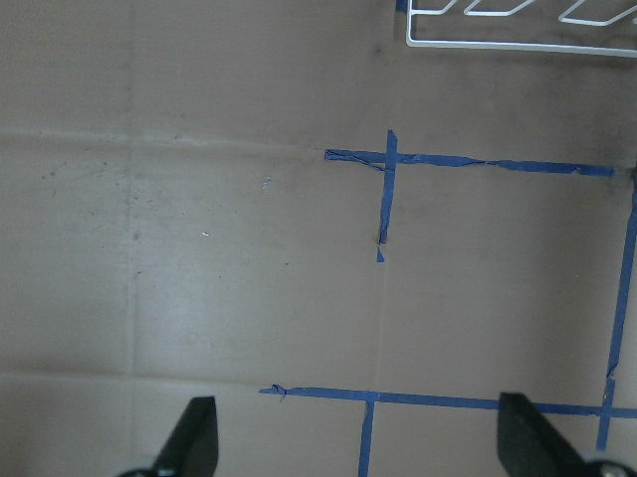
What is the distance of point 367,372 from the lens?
47.0cm

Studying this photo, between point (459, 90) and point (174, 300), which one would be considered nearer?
point (459, 90)

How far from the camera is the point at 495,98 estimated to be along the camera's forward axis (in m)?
0.44

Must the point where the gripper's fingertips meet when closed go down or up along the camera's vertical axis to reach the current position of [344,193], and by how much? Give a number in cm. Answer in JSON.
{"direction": "up", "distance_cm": 10.2}

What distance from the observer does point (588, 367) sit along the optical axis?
0.47m

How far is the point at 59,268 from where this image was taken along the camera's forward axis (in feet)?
1.53

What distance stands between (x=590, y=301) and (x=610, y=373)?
78mm

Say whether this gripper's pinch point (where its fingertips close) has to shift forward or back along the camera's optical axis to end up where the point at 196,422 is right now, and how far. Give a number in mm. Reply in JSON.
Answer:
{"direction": "back", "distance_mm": 33}

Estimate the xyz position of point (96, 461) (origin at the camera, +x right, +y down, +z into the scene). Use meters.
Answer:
(-0.238, 0.237, 0.488)

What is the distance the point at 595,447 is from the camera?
474 millimetres

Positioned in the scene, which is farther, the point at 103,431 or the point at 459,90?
the point at 103,431

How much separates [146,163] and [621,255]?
473 millimetres

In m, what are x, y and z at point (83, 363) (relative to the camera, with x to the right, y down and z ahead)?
(-0.245, 0.129, 0.476)

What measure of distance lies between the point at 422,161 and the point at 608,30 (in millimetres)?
209

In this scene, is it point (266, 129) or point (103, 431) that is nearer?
point (266, 129)

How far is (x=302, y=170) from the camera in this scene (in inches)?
17.69

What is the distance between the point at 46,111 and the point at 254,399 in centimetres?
35.2

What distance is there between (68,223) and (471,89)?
0.41 m

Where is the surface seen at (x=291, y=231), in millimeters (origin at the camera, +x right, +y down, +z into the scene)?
(-29, -7, 456)

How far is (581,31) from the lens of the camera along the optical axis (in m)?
0.43

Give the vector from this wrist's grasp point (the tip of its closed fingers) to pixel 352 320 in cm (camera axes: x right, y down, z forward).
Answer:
(2.1, 2.5, 30.4)

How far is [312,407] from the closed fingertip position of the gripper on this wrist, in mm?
337

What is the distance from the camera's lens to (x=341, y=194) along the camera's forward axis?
17.76 inches

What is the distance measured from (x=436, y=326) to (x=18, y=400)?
0.44m

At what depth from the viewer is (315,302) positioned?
46.3 cm
